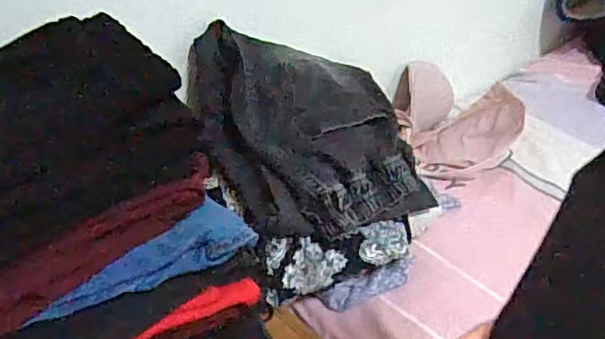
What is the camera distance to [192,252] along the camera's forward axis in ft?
1.519

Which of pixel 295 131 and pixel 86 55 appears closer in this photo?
pixel 86 55

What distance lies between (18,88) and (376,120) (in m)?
0.443

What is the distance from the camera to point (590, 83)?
1138mm

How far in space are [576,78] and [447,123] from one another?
0.305m

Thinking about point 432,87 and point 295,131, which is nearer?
point 295,131

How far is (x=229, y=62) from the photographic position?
75.8 centimetres

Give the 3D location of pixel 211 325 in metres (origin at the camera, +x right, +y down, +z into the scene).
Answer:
(-0.080, 0.137, 0.516)

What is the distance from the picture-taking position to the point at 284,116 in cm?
76.5

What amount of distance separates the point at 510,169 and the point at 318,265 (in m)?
0.405

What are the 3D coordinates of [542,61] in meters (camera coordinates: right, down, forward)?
(0.484, -0.218, 1.185)

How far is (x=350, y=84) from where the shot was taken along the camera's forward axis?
33.62 inches

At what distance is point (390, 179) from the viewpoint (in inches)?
28.76

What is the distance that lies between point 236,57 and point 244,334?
381mm

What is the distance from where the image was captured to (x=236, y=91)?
751 mm

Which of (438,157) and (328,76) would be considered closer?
(328,76)

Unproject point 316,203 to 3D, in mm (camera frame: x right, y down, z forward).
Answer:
(17, 41, 703)

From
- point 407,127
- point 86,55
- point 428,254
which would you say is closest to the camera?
point 86,55

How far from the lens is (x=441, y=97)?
1.016m

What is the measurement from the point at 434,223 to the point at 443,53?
454 millimetres

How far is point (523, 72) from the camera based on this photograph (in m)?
1.156

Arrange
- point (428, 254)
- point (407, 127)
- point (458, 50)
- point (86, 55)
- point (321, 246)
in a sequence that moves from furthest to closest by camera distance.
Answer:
1. point (458, 50)
2. point (407, 127)
3. point (428, 254)
4. point (321, 246)
5. point (86, 55)

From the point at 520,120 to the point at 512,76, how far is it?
21.2 centimetres
